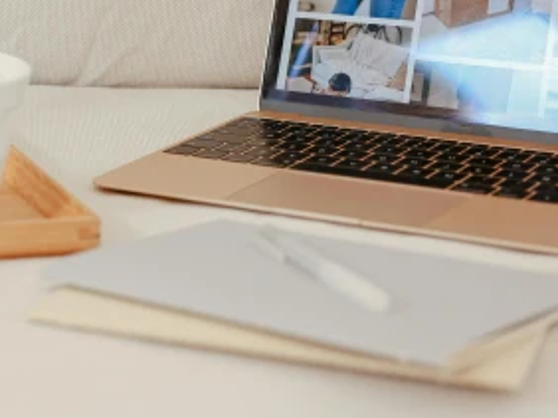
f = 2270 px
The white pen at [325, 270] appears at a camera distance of 103.5 centimetres.
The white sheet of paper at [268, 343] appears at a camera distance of 99.8 centimetres.
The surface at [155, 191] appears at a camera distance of 122.9 centimetres.
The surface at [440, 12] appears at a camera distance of 142.0 centimetres.
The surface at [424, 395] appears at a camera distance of 97.7 centimetres.
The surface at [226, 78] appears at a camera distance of 155.2 centimetres.
